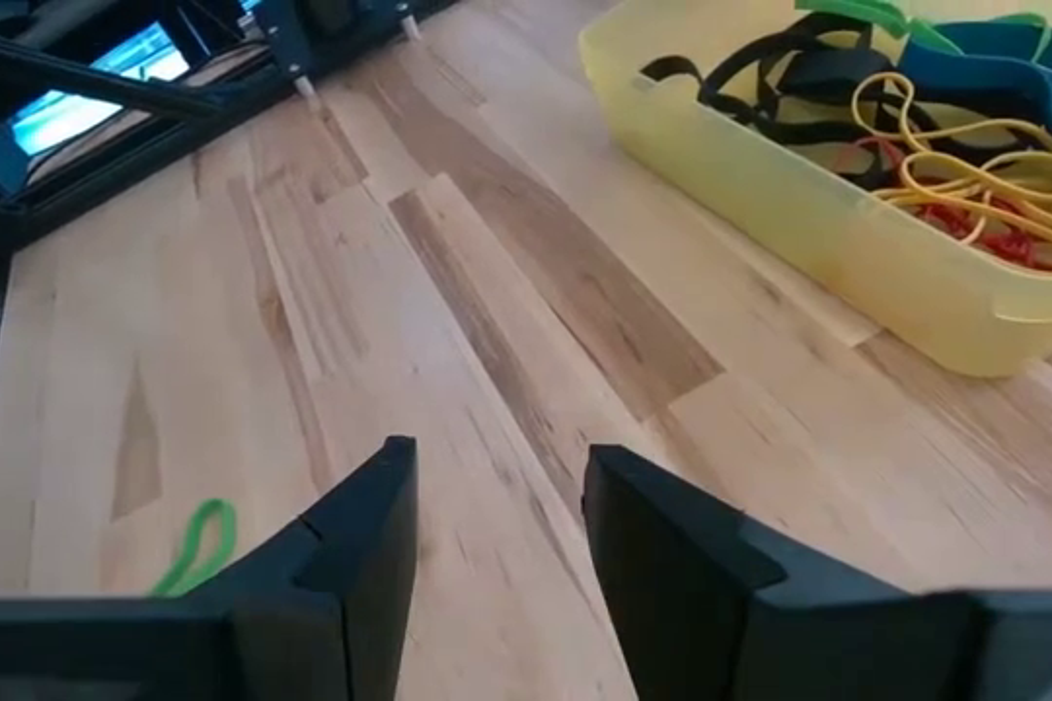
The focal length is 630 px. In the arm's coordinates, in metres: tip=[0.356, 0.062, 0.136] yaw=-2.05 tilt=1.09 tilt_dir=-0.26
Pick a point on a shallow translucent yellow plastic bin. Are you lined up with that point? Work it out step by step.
Shallow translucent yellow plastic bin: pixel (971, 308)
Going straight down, the gripper lands at: (647, 665)
Error right in the picture ≈ 0.126 m
Error up in the picture ≈ 0.087 m
Picture right, in the arm's axes = (cos(yaw), sin(yaw)) = (cos(-2.05), sin(-2.05)) = (-0.461, -0.887)
Picture up, in the arm's axes = (-sin(yaw), cos(yaw)) = (0.887, -0.461)
Move = error right × picture right + error up × picture up = 0.126 × (-0.461, -0.887) + 0.087 × (0.887, -0.461) = (0.019, -0.152) m
Target = tip + move = (0.356, 0.062) + (0.019, -0.152) = (0.375, -0.090) m
Length of the move = √(0.019² + (-0.152)²) = 0.153 m
Lined up (within 0.02 m)? 0.153 ≥ 0.02, so no
